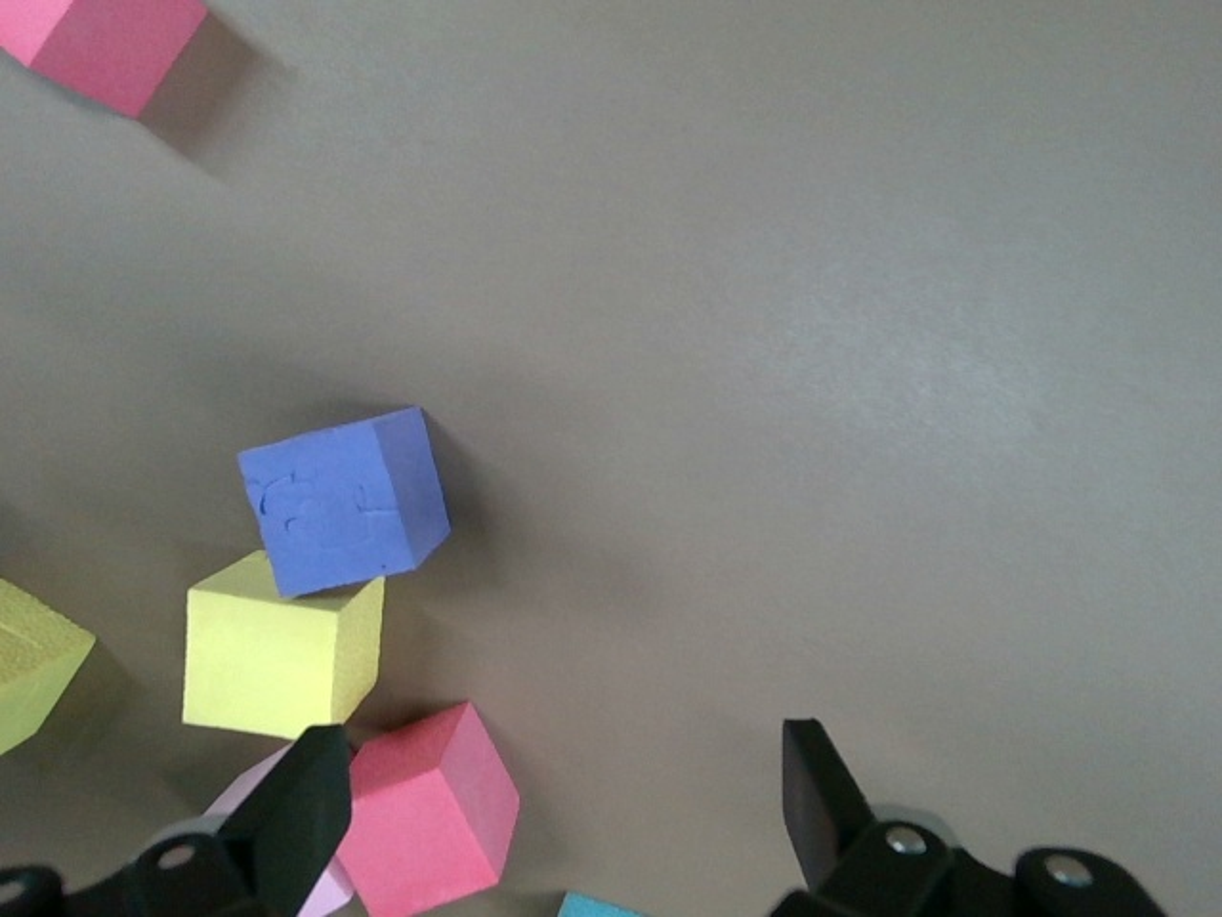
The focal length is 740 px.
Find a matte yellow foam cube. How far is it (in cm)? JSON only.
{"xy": [277, 667], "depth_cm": 30.3}
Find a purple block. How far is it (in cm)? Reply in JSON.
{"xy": [346, 497], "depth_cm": 29.2}
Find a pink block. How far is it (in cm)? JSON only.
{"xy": [434, 793], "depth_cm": 31.0}
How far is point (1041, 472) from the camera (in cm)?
33.6
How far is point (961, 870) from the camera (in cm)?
10.1
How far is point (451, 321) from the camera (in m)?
0.337
